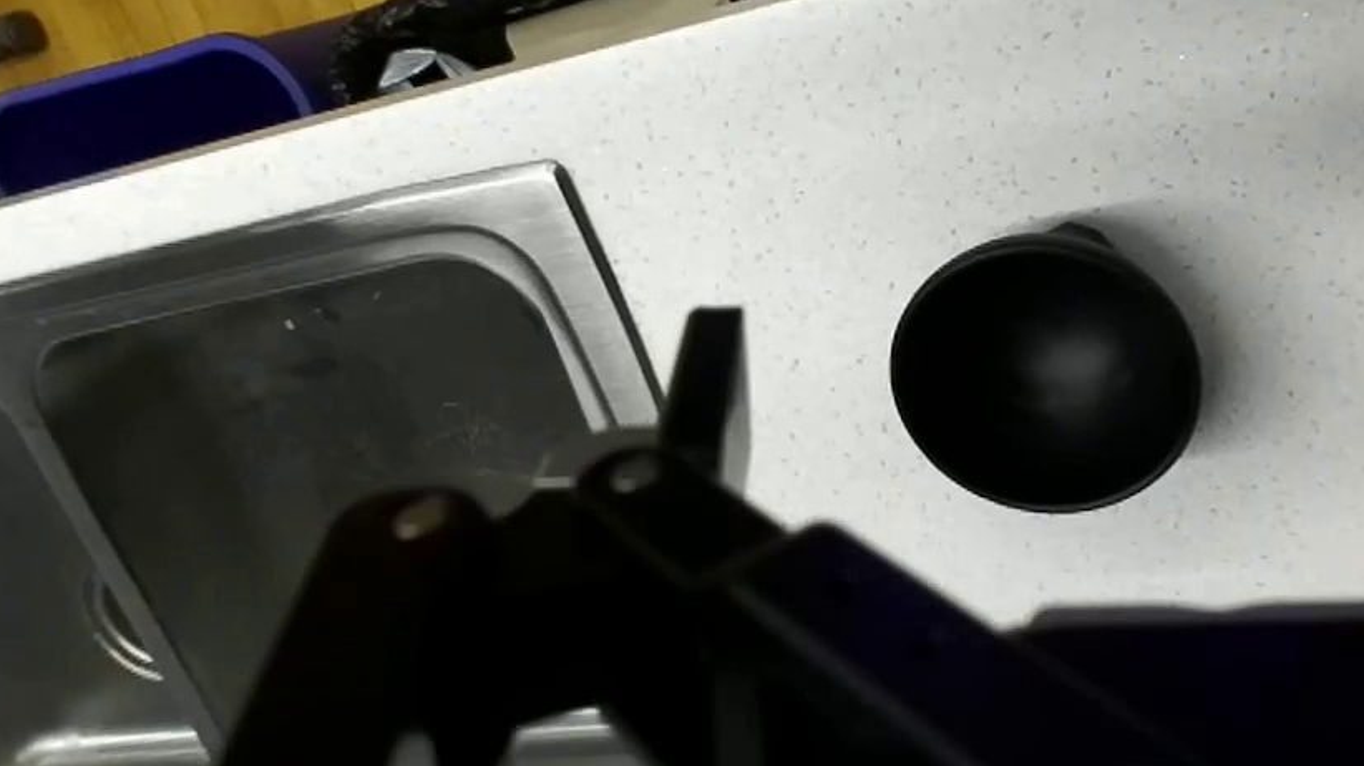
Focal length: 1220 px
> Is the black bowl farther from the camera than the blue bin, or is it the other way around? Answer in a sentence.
It would be the blue bin.
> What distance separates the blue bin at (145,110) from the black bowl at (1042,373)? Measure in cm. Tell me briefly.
Approximately 96.7 centimetres.
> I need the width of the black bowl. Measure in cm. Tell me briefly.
About 12.4 centimetres across.
